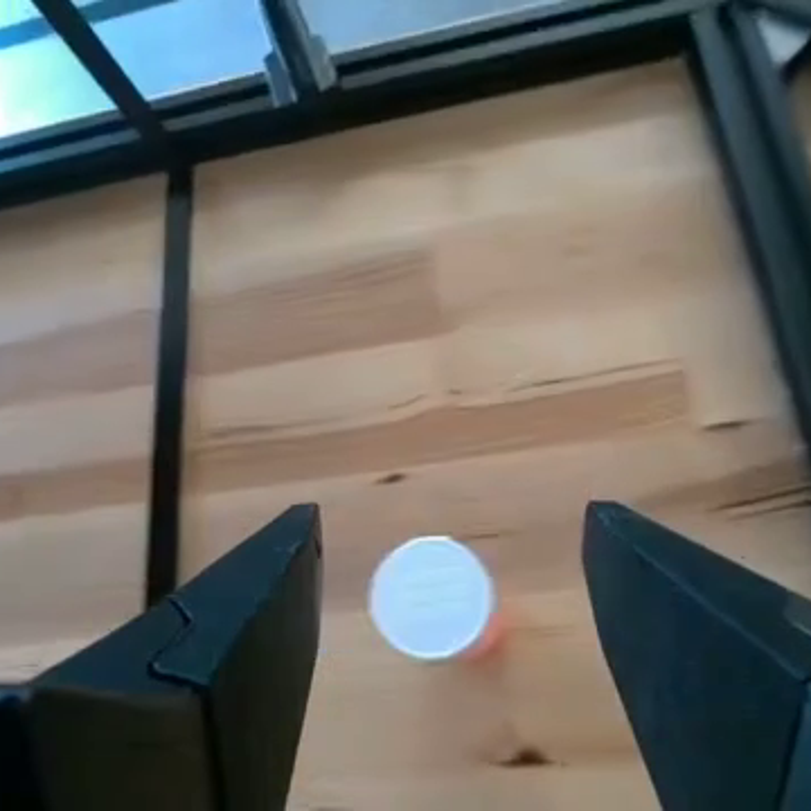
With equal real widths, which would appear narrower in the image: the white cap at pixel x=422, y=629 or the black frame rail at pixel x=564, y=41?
The black frame rail

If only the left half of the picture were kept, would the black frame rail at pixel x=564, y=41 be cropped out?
Yes

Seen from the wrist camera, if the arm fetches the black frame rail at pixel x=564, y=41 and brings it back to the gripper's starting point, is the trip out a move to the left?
No

